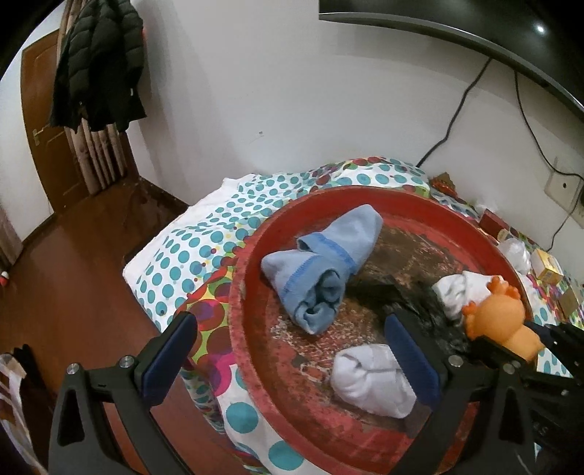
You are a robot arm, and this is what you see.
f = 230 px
Depth estimate for point (416, 375), please.
6.7 cm
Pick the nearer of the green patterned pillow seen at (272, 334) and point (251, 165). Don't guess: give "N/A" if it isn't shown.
N/A
Looking at this photo, what's the depth of point (108, 280)?
96.2 cm
Locate the polka-dot sheet with one point. Don't guess: give "N/A" if it isn't shown.
(189, 248)
